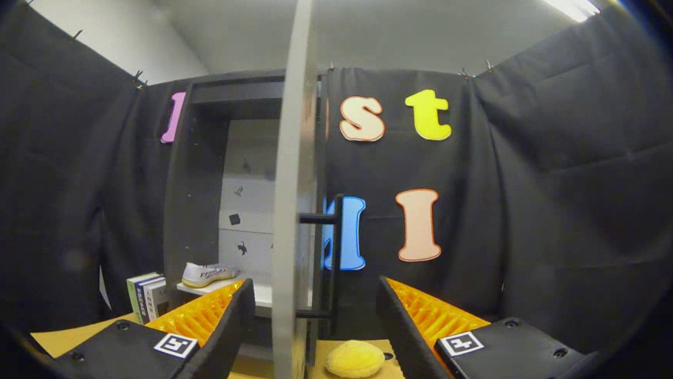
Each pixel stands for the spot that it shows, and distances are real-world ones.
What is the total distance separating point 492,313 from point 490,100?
101.5 cm

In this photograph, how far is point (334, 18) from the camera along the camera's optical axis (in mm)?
1592

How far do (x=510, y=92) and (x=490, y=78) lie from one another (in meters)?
0.148

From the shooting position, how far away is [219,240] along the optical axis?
75.1cm

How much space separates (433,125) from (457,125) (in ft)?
0.365

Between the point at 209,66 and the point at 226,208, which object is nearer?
the point at 226,208

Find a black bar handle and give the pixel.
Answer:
(336, 257)

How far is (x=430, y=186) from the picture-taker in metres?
0.853

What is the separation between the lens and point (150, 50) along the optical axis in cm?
133.2

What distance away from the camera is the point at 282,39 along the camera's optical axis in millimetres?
1899

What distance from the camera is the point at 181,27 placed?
60.93 inches

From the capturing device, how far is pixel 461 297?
75.3 cm

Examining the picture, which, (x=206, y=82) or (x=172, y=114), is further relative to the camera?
(x=172, y=114)

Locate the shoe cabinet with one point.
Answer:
(199,180)

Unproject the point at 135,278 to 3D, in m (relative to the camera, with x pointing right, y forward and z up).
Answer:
(-0.605, 0.543, -0.322)

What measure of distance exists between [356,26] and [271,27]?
29.60 inches

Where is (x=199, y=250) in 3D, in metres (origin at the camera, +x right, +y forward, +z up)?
(-0.384, 0.619, -0.202)

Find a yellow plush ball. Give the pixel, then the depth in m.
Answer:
[354, 359], 0.470 m

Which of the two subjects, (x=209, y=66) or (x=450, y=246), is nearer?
(x=450, y=246)

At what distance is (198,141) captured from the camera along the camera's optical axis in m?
0.612
